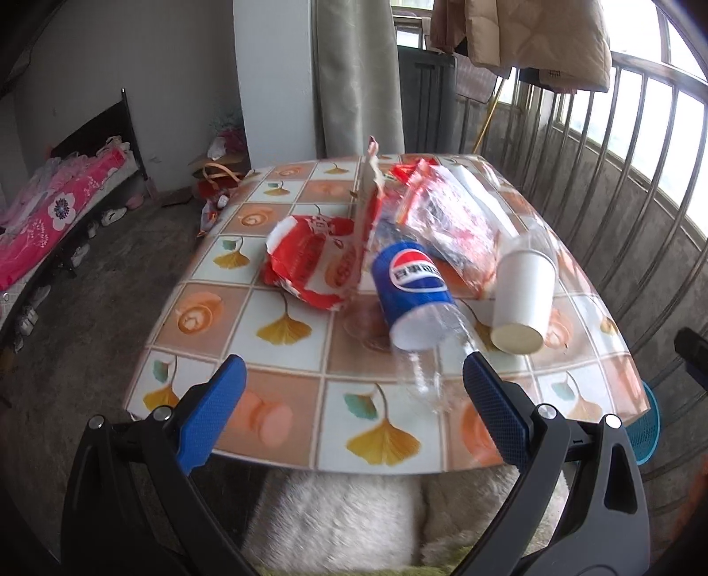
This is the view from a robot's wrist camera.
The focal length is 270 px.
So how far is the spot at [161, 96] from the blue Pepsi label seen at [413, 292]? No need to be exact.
214 cm.
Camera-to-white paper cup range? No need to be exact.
21 cm.
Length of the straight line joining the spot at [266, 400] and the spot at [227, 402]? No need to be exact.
13 cm.
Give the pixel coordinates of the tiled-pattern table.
[283, 390]
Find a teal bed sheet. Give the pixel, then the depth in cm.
The camera can't see the teal bed sheet from here.
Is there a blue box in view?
No.
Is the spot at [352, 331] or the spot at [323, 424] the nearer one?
The spot at [323, 424].
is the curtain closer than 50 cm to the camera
No.
